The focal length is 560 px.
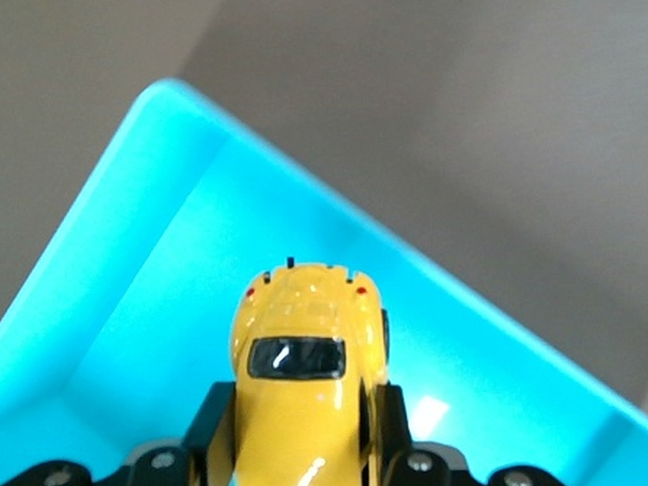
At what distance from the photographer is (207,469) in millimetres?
129

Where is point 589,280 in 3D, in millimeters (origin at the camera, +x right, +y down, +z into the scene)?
(155, 22, 322)

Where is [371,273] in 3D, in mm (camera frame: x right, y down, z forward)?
(29, 18, 344)

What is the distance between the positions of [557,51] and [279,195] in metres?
0.184

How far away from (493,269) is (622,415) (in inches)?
4.49

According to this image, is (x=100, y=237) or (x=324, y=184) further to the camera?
(x=324, y=184)

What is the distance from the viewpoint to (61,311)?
306 millimetres

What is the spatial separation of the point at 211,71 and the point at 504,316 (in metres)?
0.232

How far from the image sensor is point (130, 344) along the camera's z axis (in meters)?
0.374

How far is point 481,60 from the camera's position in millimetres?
319

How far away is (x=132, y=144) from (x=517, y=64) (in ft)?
0.709

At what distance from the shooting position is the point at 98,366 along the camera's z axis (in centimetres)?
37.9

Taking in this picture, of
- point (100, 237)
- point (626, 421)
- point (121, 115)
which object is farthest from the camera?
point (121, 115)

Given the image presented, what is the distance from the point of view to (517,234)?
326 millimetres

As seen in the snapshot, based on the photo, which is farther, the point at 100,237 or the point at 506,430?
the point at 506,430

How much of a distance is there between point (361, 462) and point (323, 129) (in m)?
0.225

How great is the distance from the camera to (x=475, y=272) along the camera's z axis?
33.3 cm

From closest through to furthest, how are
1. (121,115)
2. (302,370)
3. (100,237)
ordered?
1. (302,370)
2. (100,237)
3. (121,115)

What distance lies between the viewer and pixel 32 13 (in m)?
0.362

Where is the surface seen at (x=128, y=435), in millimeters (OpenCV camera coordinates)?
(-128, 127, 381)

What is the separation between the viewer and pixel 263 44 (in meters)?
0.339

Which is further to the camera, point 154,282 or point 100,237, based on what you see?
point 154,282

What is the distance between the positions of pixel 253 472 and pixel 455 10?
275 mm
